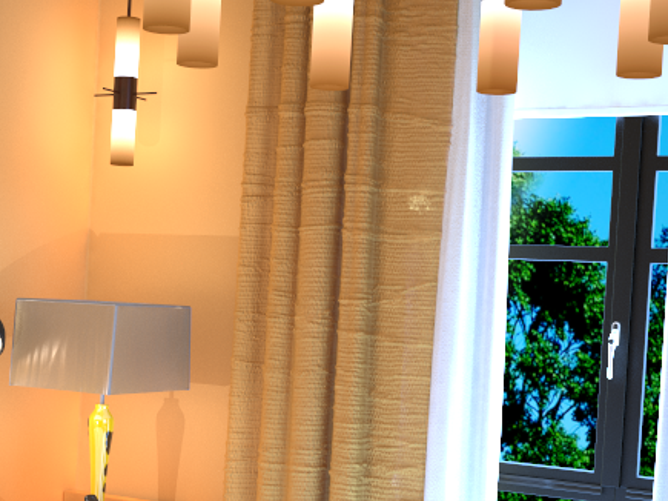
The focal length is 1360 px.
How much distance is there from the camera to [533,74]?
4.75 metres

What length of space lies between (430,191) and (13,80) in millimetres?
1548

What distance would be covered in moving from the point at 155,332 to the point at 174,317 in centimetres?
12

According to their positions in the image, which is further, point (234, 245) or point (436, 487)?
point (234, 245)

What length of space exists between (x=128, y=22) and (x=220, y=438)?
60.9 inches

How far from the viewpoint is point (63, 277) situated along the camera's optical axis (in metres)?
5.11

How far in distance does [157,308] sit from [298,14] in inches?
43.1

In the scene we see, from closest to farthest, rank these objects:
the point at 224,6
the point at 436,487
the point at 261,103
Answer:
1. the point at 436,487
2. the point at 261,103
3. the point at 224,6

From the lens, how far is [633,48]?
2765mm

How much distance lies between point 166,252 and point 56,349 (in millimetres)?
780

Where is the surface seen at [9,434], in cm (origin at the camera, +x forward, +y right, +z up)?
(484, -118, -67)

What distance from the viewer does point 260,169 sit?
15.5ft

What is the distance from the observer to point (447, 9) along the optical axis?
4.50m

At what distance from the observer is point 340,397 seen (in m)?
4.51

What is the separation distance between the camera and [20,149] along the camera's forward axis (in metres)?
4.87

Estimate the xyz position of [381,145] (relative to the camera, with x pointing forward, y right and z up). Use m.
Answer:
(4.58, 0.15, 0.35)

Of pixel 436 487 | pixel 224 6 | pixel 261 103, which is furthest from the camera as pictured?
pixel 224 6

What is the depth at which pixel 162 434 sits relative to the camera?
199 inches

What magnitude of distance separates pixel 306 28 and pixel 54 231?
48.1 inches

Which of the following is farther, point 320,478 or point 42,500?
point 42,500

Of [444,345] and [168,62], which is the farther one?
[168,62]

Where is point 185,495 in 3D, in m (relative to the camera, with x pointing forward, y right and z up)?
(5.00, -0.55, -0.91)

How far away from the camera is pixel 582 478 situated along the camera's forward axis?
4627 millimetres
